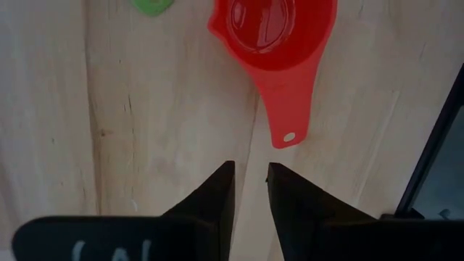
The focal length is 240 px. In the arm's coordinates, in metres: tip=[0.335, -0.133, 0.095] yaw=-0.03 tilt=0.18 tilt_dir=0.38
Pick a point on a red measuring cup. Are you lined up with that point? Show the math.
Red measuring cup: at (272, 32)
Where the gripper would land: (226, 122)
Gap right in the picture ≈ 0.036 m
Gap up in the picture ≈ 0.074 m
Picture right, in the arm's axes = (cos(yaw), sin(yaw)) = (cos(-0.03), sin(-0.03)) = (1.000, -0.030)
Picture up, in the arm's axes = (-sin(yaw), cos(yaw)) = (0.030, 1.000)
Move = gap right · picture right + gap up · picture up = 0.036 · (1.000, -0.030) + 0.074 · (0.030, 1.000) = (0.038, 0.073) m
Target = tip + move = (0.335, -0.133) + (0.038, 0.073) = (0.373, -0.060) m
Distance to move = √(0.038² + 0.073²) = 0.082 m
Lined up (within 0.02 m)? 0.082 ≥ 0.02, so no
